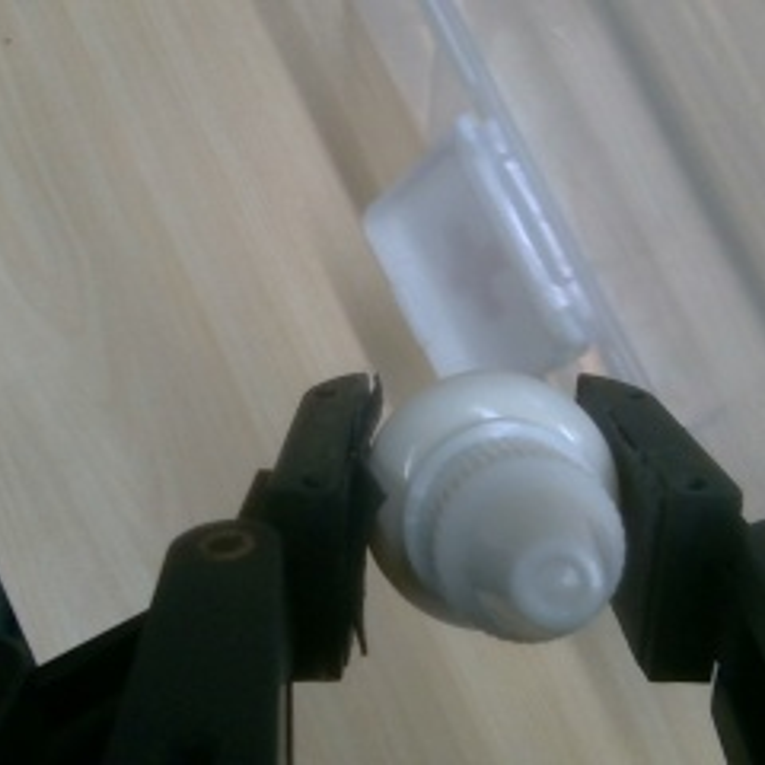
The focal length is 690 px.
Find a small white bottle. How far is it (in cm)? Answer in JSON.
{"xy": [498, 530], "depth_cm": 7.2}
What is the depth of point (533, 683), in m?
0.26
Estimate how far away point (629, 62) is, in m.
0.27
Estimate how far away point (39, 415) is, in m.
0.26
